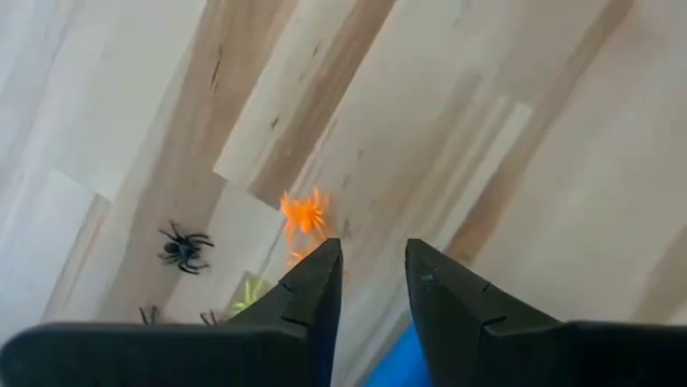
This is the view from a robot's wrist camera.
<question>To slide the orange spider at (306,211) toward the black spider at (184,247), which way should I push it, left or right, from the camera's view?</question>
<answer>left</answer>
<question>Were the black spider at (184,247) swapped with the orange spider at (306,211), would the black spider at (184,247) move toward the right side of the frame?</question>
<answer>yes</answer>
